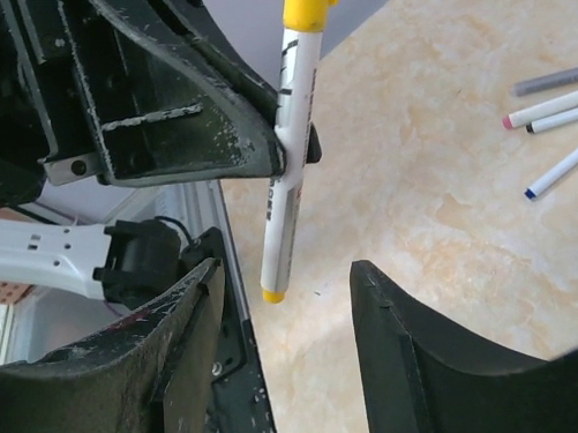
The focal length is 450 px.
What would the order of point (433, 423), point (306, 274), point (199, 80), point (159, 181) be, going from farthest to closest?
point (306, 274), point (159, 181), point (199, 80), point (433, 423)

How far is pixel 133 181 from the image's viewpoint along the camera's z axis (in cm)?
17.1

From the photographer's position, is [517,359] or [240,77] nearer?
[517,359]

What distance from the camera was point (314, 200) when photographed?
522mm

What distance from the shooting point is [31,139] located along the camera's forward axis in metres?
0.262

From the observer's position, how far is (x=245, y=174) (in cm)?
14.0

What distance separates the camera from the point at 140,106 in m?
0.173

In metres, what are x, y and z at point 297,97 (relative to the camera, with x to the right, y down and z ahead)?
(0.002, -0.033, 0.124)

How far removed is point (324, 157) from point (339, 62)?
0.148 m

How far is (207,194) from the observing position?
0.659 metres

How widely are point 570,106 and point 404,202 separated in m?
0.163

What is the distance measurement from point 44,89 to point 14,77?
7.2cm

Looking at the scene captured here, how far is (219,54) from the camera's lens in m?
0.149

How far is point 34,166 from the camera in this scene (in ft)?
0.869

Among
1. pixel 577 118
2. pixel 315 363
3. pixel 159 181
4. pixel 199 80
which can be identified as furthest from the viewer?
pixel 315 363

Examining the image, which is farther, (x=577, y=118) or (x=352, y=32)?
(x=352, y=32)

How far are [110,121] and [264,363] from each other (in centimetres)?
35.5

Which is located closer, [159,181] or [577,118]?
[159,181]

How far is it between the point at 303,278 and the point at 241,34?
374 mm

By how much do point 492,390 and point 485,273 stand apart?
1.137 ft

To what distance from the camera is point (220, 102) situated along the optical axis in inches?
5.40

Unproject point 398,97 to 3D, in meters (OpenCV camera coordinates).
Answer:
(0.124, -0.134, 0.504)

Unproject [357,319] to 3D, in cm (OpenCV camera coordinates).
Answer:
(2.1, 3.1, 13.8)
